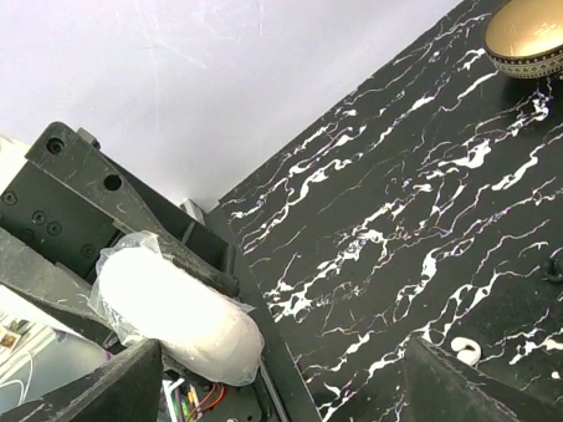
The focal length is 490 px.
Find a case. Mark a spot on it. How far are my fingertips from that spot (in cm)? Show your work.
Where the fingertips would meet: at (281, 346), depth ≈ 14.9 cm
Case: at (184, 319), depth ≈ 14.8 cm
Ahead = object depth - fingertip depth = 14.8 - 14.9 = -0.1 cm
Right of the fingertips ≈ -2.9 cm
Down from the fingertips ≈ -0.8 cm
Total distance = √(ahead² + right² + down²) = √((-0.1)² + (-2.9)² + (-0.8)²) = 3.0 cm
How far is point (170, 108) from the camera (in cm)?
66.9
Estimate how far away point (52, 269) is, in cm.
20.0
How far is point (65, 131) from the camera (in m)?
0.213
